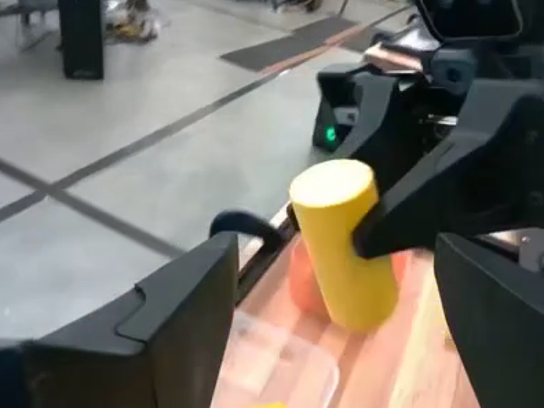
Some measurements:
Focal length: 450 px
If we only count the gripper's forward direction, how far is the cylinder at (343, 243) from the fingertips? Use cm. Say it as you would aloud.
Four centimetres
